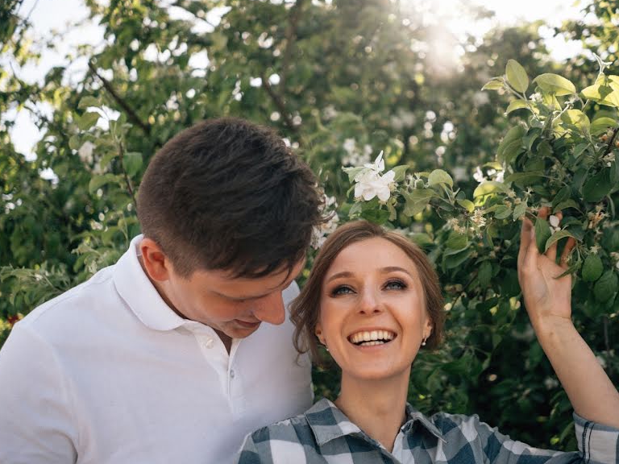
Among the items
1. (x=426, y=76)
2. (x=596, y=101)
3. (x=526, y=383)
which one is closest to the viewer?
(x=596, y=101)

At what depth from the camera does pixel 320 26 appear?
4.34 m

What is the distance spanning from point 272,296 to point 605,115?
3.25ft

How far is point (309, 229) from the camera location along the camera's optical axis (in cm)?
182

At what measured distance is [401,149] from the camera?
4121 mm

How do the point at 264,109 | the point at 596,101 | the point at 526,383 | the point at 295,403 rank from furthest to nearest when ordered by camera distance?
1. the point at 264,109
2. the point at 526,383
3. the point at 295,403
4. the point at 596,101

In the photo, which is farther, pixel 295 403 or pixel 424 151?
pixel 424 151

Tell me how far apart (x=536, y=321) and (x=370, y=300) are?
0.48m

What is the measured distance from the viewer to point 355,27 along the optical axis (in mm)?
4460

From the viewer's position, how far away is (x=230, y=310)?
6.02ft

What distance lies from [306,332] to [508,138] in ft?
2.60

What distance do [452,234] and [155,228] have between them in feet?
2.50

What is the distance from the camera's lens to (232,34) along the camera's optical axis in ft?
13.0

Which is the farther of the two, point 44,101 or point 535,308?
point 44,101

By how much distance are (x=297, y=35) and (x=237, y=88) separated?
884 millimetres

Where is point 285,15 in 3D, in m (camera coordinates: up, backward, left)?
(1.20, -4.10, 0.13)

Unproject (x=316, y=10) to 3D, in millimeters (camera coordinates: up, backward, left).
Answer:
(1256, -4172, -39)

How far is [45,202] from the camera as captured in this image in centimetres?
337

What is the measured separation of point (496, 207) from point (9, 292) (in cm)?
231

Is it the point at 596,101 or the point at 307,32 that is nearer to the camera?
the point at 596,101

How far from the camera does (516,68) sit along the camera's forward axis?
71.0 inches

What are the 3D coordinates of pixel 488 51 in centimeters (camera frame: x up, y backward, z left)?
(107, -438, -106)

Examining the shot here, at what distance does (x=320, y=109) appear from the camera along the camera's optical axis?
4.36 meters
